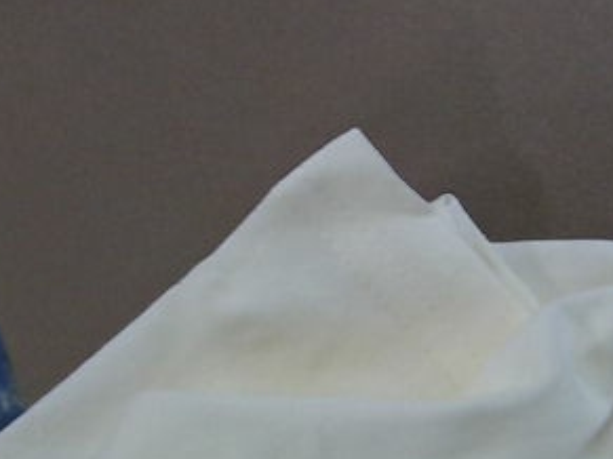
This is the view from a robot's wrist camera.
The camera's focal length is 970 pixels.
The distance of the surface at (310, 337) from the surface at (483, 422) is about 0.039 m.
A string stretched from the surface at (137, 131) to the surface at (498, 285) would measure 0.089 m.
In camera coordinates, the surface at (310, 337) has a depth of 0.197 m.
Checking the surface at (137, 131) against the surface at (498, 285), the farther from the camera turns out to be the surface at (137, 131).
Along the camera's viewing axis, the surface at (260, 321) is 0.200 m out.
